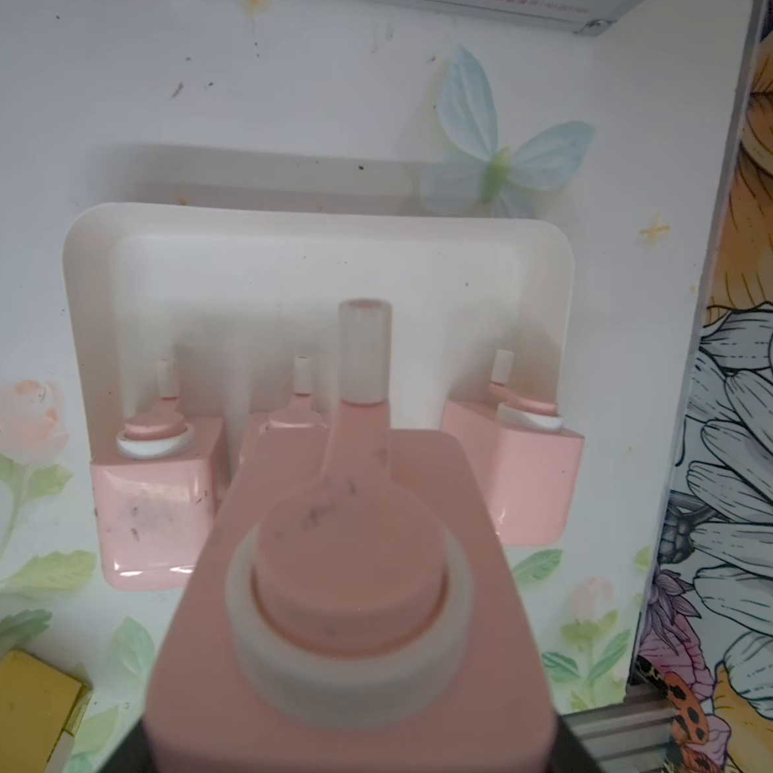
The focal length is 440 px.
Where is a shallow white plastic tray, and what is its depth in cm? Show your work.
Position in the image: (224, 287)
Edges: (72, 327), (564, 338)
Span in the image = sqrt((564 - 72)^2 + (338 - 327)^2) = 492 px
Physical span ≈ 27.8 cm
Distance = focal length * physical span / span in the image = 440 * 27.8 / 492 = 24.9 cm
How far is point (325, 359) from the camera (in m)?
0.283
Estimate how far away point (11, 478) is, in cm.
26.6
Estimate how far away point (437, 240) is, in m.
0.277
